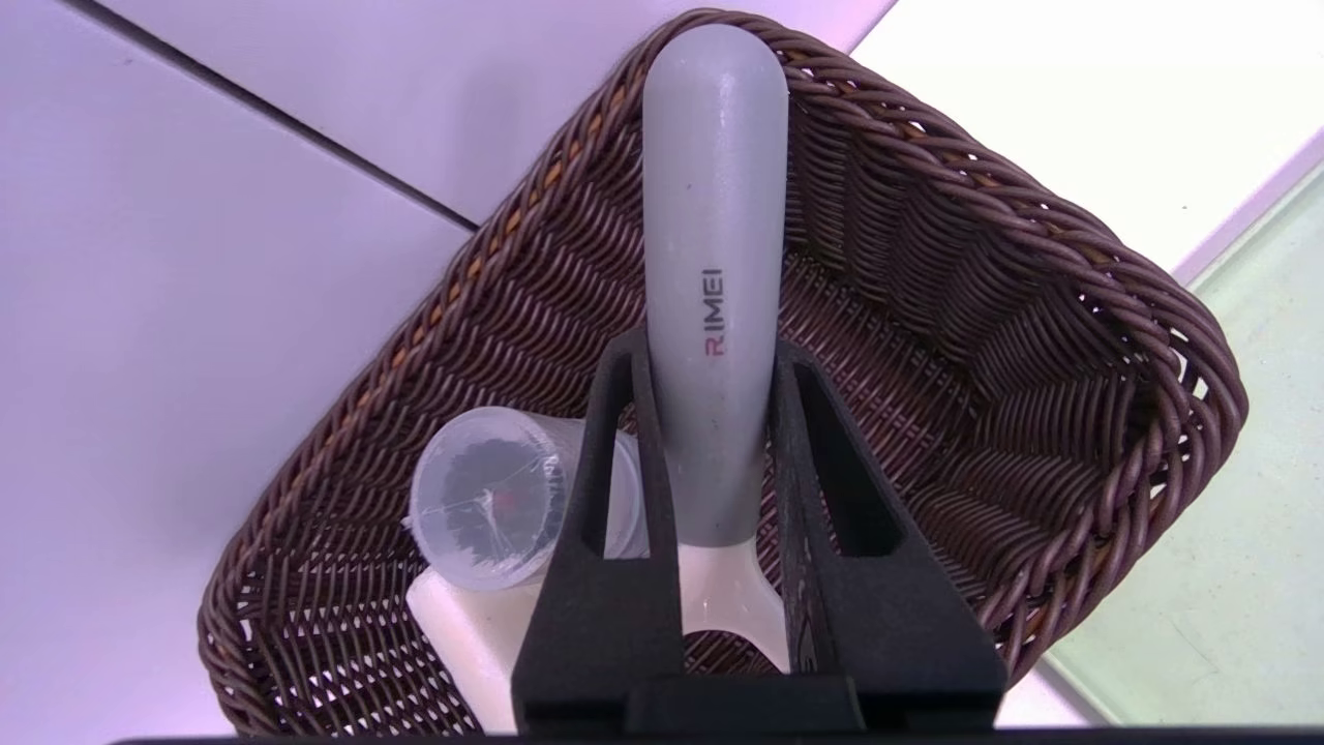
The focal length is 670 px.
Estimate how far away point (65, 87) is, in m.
0.131
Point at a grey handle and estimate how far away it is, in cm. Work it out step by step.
Position in the image: (712, 260)
Endpoints: (645, 284), (780, 287)
Size in pixels = √((780 − 645)² + (287 − 284)²) = 135 px
True size ≈ 2.3 cm
Depth = focal length × true size ÷ size in pixels = 670 × 2.3 ÷ 135 = 11.4 cm
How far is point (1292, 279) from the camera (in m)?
0.227
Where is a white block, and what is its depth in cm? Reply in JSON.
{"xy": [467, 632], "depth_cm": 24.3}
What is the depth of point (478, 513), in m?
0.140
